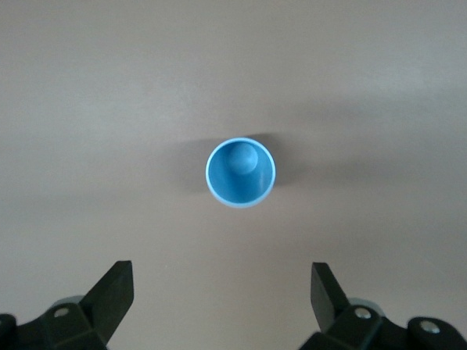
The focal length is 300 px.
Laterally, the blue cup lies away from the gripper tips by 0.010 metres to the right.
Along where the gripper points, the separation between its tips and the blue cup is 0.279 metres.
